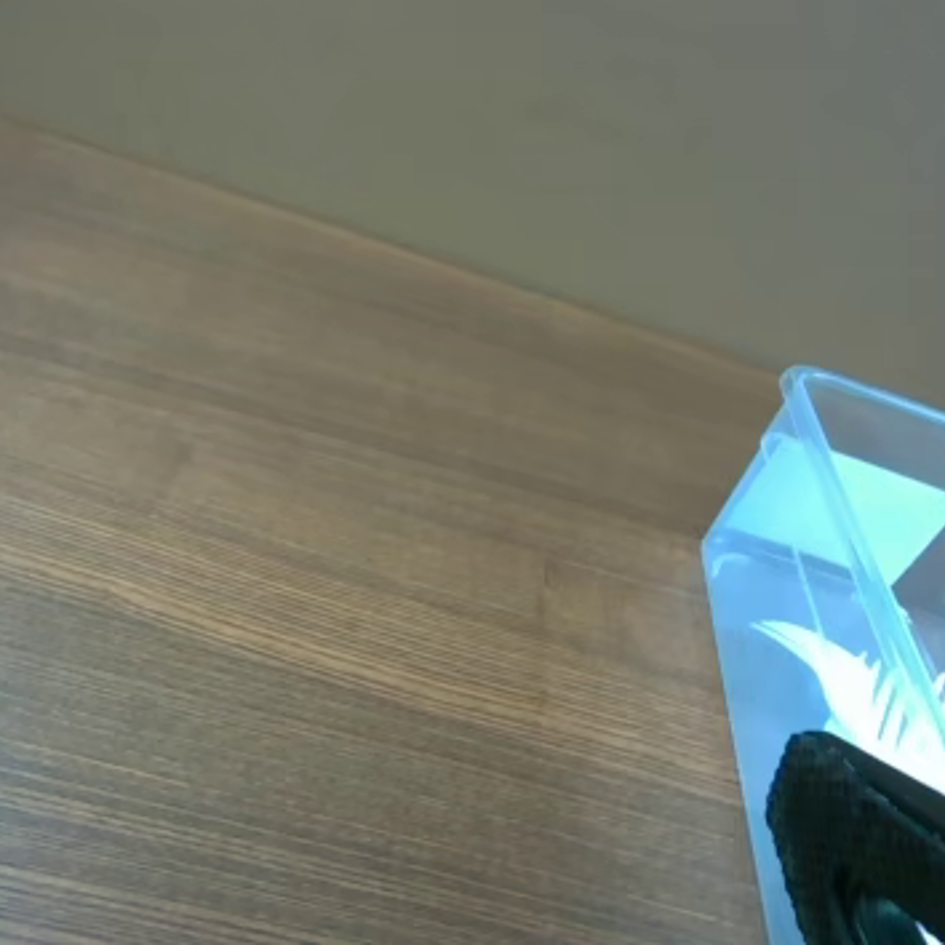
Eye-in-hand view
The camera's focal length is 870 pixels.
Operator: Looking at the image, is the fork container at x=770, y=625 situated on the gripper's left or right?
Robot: right
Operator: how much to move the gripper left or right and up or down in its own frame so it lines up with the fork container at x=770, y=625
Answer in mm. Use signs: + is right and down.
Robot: 157, 133
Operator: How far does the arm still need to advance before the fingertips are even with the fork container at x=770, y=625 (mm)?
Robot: 207
